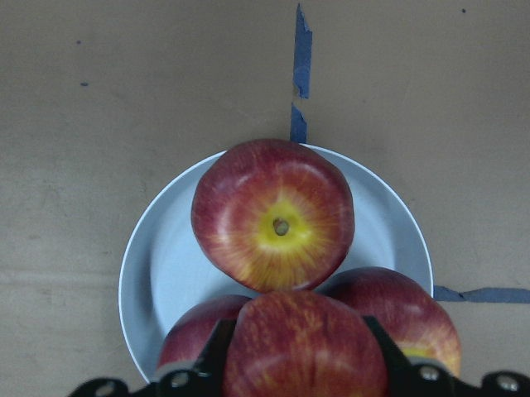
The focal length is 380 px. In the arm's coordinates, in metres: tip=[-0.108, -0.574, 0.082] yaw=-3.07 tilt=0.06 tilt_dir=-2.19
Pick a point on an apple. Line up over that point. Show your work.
Apple: at (273, 223)
Going straight down, the gripper lands at: (281, 283)
Offset right in the image ≈ -0.009 m
Offset up in the image ≈ 0.048 m
Image right, in the arm's axes = (cos(yaw), sin(yaw)) = (cos(-3.07), sin(-3.07)) = (-0.997, -0.072)
Image up, in the arm's axes = (-sin(yaw), cos(yaw)) = (0.072, -0.997)
Move = offset right · image right + offset up · image up = -0.009 · (-0.997, -0.072) + 0.048 · (0.072, -0.997) = (0.012, -0.047) m
New position = tip + move = (-0.108, -0.574) + (0.012, -0.047) = (-0.096, -0.621) m
Distance to move = √(0.012² + (-0.047)²) = 0.049 m
Lined up before moving (within 0.02 m)? 0.049 ≥ 0.02, so no
